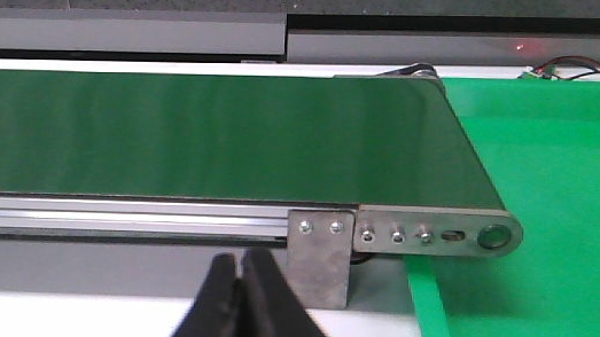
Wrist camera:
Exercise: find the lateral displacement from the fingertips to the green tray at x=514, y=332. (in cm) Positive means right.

14.2

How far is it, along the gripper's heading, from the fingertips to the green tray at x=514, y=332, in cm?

15.0

